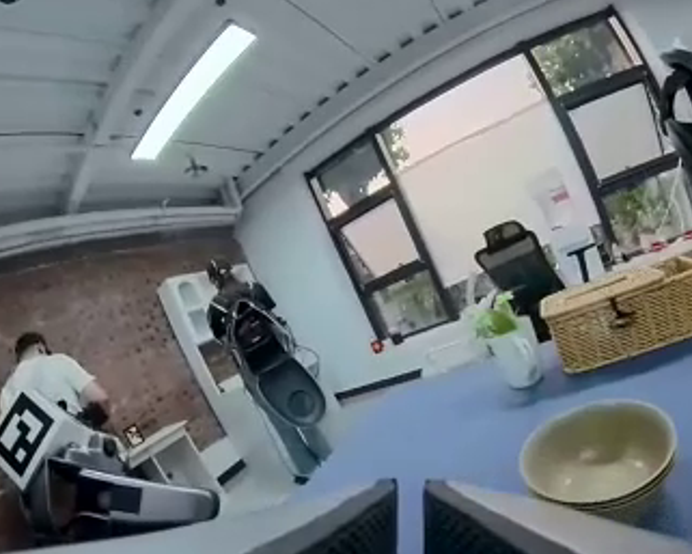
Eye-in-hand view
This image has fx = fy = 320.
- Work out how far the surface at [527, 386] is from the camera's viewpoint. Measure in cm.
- approximately 41.9 cm
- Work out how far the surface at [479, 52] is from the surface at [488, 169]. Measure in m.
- approximately 1.131 m
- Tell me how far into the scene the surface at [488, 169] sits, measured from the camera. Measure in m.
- approximately 2.886 m
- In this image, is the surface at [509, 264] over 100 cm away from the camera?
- yes
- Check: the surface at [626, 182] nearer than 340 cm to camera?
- yes
